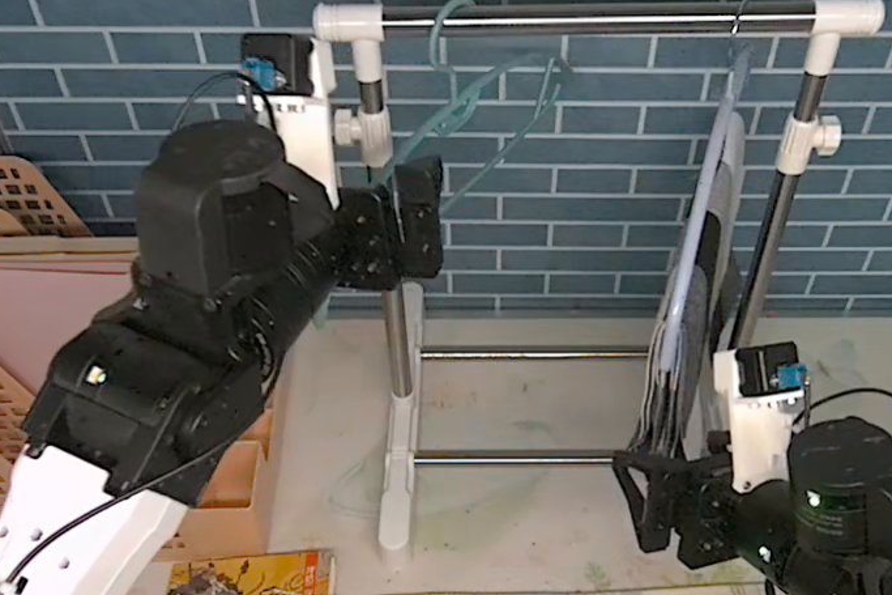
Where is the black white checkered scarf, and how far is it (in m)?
(701, 256), 0.768 m
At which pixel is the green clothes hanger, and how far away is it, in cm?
(419, 147), 78.3 cm
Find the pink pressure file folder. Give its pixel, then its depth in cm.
(35, 309), 87.8 cm
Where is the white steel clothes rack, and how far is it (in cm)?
(402, 451), 105.5 cm
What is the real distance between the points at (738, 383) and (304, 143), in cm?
29.9
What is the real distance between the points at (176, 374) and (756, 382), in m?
0.343
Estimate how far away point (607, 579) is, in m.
0.997
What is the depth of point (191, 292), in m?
0.439
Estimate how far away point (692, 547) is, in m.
0.619
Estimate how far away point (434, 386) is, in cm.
116.2
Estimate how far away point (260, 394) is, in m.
0.469
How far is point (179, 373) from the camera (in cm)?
43.1
